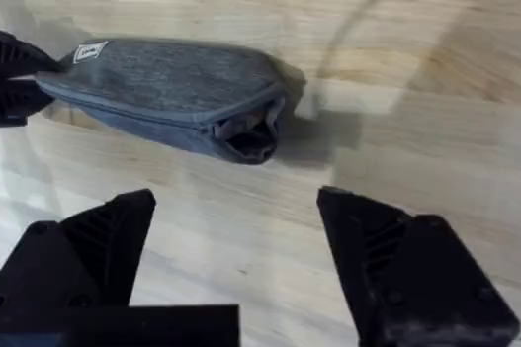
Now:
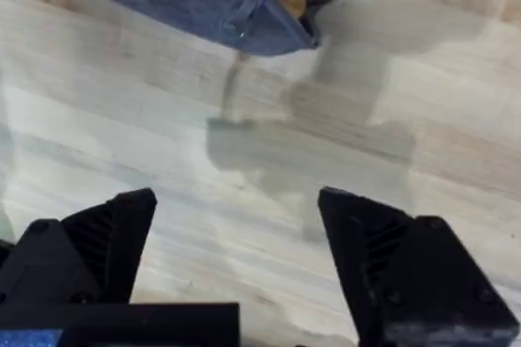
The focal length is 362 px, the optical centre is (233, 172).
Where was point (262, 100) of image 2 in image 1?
[248, 193]
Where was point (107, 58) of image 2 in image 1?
[119, 163]
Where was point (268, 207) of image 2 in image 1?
[272, 291]
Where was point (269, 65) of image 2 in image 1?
hidden
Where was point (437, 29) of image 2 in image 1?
[410, 115]
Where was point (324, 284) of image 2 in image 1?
out of view
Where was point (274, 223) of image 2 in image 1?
[281, 307]
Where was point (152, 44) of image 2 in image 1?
[150, 150]
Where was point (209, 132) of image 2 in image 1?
[208, 222]
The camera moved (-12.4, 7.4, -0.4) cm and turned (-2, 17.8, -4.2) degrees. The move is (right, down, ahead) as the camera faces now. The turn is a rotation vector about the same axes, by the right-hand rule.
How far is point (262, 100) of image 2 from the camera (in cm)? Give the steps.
Match in image 1: (248, 193)
Lens distortion: small
Corrected for the turn = (248, 193) rotated by (2, -17.8, 4.2) degrees = (132, 178)
Parallax in x = 132 − 262 = -130 px
Pixels from centre = 132 − 233 = -101 px
Depth = (focal length × move right − pixels from centre × move ahead) ÷ parallax = (362 × (-12.4) − (-101) × (-0.4)) ÷ (-130) = (-4488.8 − 40.4) ÷ (-130) = -4529.2 ÷ (-130) = 34.8 cm
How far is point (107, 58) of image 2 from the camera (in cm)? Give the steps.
Match in image 1: (119, 163)
Lens distortion: small
Corrected for the turn = (119, 163) rotated by (2, -17.8, 4.2) degrees = (-22, 133)
Parallax in x = -22 − 107 = -129 px
Pixels from centre = -22 − 233 = -255 px
Depth = (focal length × move right − pixels from centre × move ahead) ÷ parallax = (362 × (-12.4) − (-255) × (-0.4)) ÷ (-129) = (-4488.8 − 102) ÷ (-129) = -4590.8 ÷ (-129) = 35.6 cm
